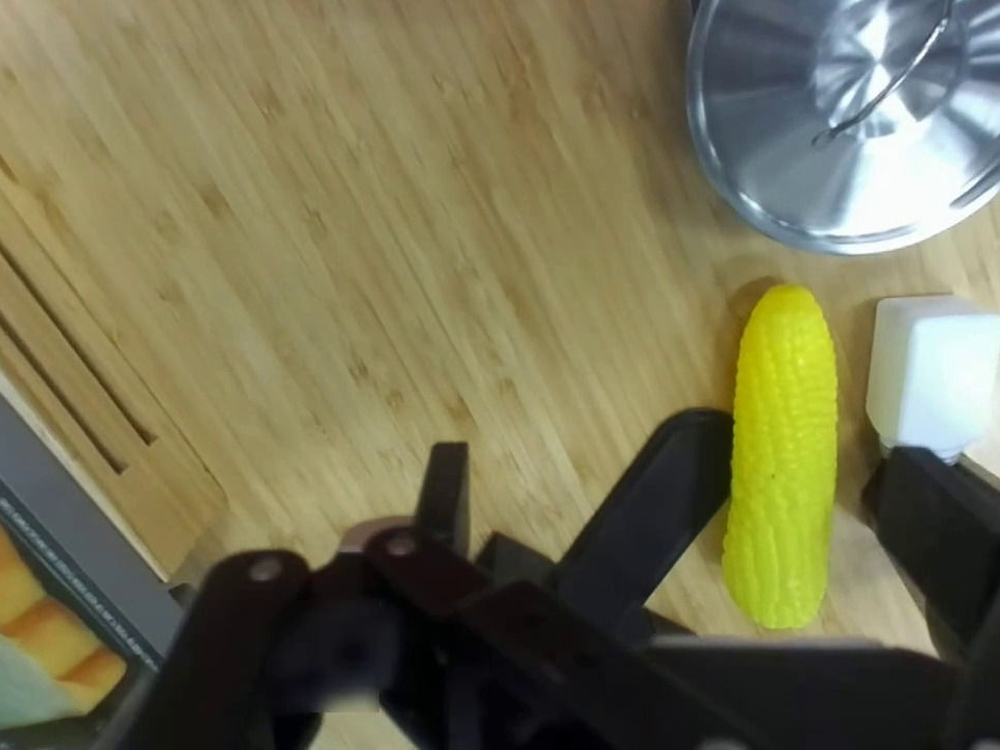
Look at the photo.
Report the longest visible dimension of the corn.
6.1 in end to end.

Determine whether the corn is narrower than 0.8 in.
No

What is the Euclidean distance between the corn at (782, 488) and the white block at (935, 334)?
roughly 3.4 in

